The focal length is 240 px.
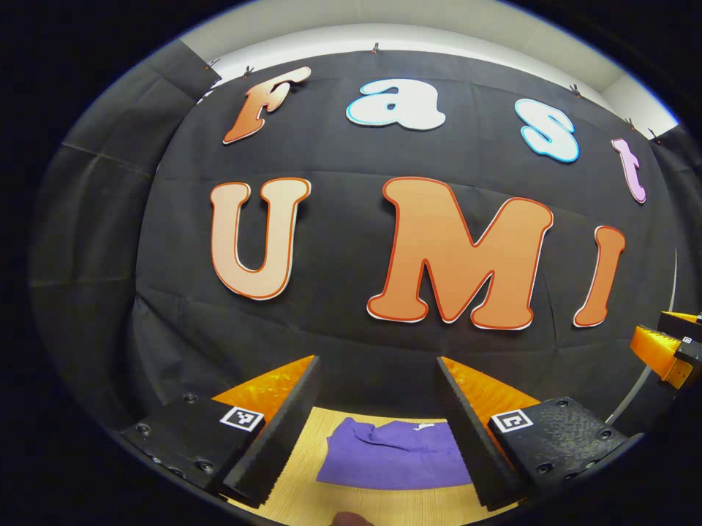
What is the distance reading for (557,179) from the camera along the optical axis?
35.6 cm

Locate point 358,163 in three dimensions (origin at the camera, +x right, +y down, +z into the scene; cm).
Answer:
(1.2, -24.1, 45.7)

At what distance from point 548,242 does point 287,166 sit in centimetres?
61.6

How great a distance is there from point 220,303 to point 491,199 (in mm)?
718

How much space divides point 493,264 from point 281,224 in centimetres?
45.6

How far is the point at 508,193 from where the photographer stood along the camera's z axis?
1.294ft

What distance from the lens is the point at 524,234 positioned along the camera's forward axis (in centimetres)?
38.2

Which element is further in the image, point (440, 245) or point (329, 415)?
point (329, 415)

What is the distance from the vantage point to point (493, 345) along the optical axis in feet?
1.421

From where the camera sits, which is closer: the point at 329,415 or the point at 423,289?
the point at 423,289

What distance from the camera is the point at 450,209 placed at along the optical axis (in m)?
0.418

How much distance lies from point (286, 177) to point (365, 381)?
58.0cm

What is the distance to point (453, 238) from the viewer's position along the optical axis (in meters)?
0.420

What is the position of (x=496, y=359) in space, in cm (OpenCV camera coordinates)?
(34.3, 26.6, 43.7)

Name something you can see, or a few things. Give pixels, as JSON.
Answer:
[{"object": "wooden table", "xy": [303, 489]}, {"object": "purple garment", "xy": [394, 462]}]

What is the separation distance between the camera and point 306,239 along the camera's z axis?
49.3 centimetres

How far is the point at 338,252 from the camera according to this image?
48.2 centimetres

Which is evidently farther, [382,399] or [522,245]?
[382,399]
